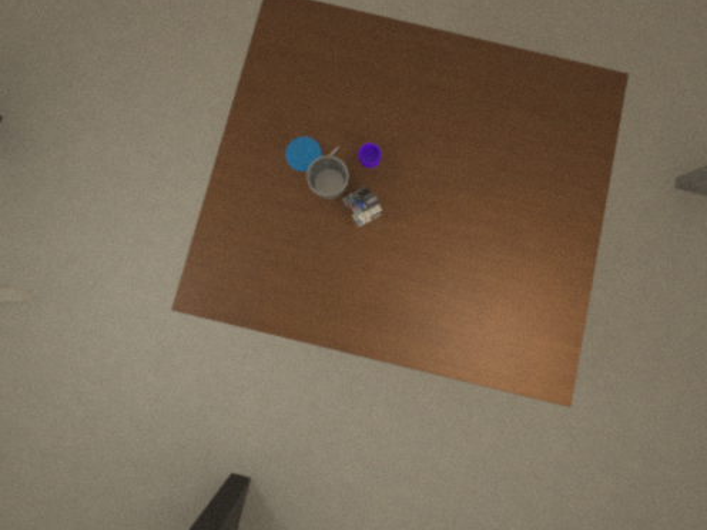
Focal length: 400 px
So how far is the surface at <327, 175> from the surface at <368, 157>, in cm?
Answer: 12.8 centimeters
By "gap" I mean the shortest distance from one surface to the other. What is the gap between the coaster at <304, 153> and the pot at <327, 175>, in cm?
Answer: 1.8 centimeters
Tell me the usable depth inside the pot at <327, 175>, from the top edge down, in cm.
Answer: 6.6 centimeters
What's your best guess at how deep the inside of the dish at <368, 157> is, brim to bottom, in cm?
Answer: 2.3 centimeters
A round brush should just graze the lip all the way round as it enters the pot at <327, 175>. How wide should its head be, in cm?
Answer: 10.0 centimeters
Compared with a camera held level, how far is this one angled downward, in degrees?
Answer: 85°
